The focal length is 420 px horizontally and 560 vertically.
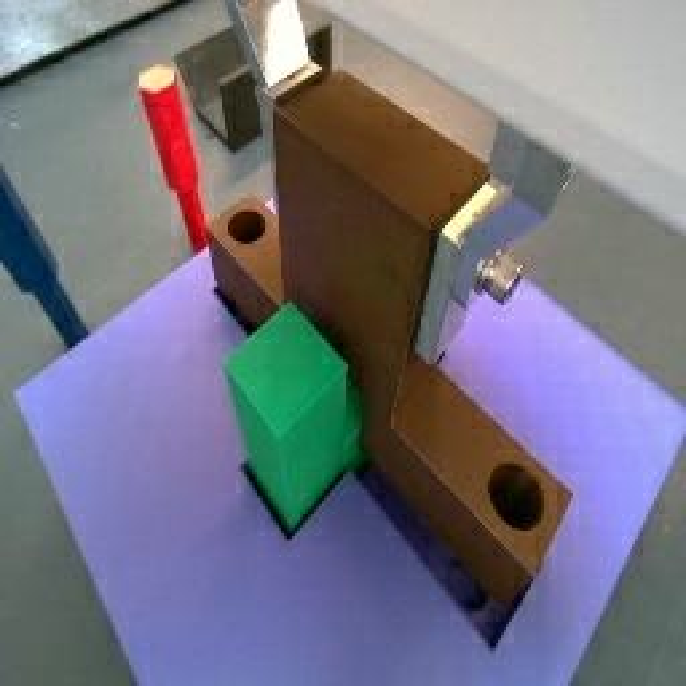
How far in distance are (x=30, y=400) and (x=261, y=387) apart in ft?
0.448

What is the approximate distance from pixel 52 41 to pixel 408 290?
0.506 m

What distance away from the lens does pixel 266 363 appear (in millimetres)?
139

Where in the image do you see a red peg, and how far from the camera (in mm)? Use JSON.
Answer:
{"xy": [175, 148], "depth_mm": 258}

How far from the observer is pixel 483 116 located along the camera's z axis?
39.9 cm

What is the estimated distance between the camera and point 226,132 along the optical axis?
376 millimetres

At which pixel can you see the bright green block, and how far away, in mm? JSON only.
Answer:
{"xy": [290, 408], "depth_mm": 131}

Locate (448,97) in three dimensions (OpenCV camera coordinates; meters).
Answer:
(0.113, -0.185, 0.414)

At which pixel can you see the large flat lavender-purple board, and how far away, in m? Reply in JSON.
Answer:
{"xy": [148, 443], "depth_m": 0.188}

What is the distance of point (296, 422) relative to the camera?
0.131m

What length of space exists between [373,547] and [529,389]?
3.78 inches

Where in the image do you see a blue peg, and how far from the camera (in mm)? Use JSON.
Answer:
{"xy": [28, 255], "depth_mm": 226}

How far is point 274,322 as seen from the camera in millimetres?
148

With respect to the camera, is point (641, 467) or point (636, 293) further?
point (636, 293)

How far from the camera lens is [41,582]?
21.2 cm

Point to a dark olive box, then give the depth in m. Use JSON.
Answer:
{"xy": [210, 100], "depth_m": 0.398}

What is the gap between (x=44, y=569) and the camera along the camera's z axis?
0.215 m

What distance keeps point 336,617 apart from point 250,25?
6.14 inches

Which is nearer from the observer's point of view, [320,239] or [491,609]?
[320,239]

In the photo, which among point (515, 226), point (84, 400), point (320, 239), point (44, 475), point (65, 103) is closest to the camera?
point (515, 226)

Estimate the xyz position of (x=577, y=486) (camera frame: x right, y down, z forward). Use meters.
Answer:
(0.105, 0.045, 0.180)

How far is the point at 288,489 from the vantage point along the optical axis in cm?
15.0
